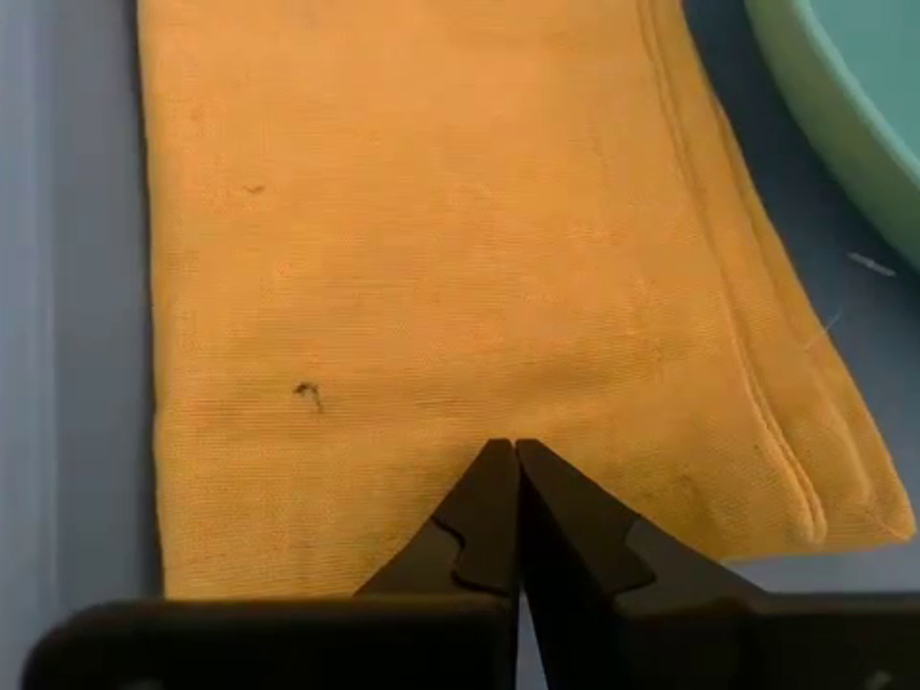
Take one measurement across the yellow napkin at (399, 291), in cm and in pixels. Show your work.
Physical size ≈ 11.8 cm
Edges: (152, 301), (795, 276)
Size in the image = √((795 − 152)² + (301 − 276)²) = 643 px
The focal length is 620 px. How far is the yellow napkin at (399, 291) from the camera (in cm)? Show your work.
Distance from the camera = focal length × physical size ÷ size in the image = 620 × 11.8 ÷ 643 = 11.4 cm
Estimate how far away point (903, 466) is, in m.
0.120
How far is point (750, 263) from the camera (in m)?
0.116
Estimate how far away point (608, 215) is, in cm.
12.0
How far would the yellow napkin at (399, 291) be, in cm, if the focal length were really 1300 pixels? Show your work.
Distance from the camera = focal length × physical size ÷ size in the image = 1300 × 11.8 ÷ 643 = 23.9 cm
